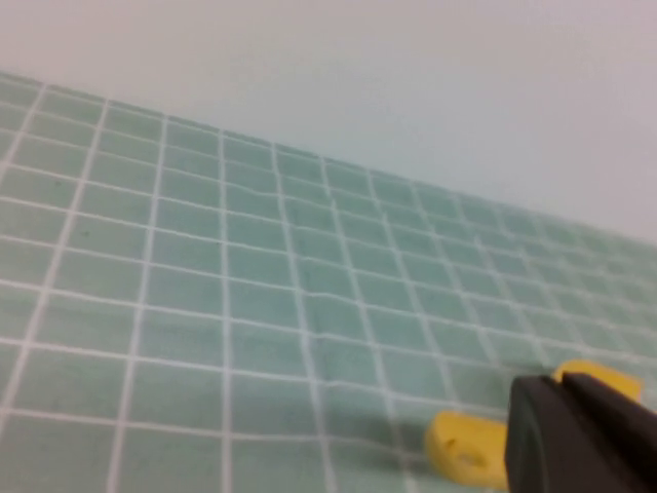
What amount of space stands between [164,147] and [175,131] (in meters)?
0.03

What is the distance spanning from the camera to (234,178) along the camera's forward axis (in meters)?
0.50

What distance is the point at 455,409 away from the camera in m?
0.37

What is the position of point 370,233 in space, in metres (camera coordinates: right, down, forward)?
(0.037, -0.018, 0.512)

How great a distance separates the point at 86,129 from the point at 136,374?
0.25 meters

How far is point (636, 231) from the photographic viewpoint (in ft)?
2.31

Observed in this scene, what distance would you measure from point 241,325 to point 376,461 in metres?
0.11

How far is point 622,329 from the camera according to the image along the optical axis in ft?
1.75

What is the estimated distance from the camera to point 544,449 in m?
0.08

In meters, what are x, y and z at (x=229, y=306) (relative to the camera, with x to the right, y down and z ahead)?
(-0.058, 0.031, 0.373)

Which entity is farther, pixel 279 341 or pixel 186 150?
pixel 186 150

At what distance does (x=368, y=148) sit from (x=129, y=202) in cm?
25.4

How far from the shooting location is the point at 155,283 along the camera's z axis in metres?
0.37

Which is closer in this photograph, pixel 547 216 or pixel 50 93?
pixel 50 93

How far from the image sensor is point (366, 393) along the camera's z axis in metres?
0.35

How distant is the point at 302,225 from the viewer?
1.583 ft

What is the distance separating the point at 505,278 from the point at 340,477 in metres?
0.29

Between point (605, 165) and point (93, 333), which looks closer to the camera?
point (93, 333)

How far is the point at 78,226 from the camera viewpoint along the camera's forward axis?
15.13 inches

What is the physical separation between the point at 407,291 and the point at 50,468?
27.6 cm

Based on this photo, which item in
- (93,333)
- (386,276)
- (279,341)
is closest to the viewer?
(93,333)

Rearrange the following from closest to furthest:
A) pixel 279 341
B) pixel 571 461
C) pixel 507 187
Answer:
pixel 571 461 < pixel 279 341 < pixel 507 187

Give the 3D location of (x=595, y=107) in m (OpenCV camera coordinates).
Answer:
(0.261, -0.143, 0.604)
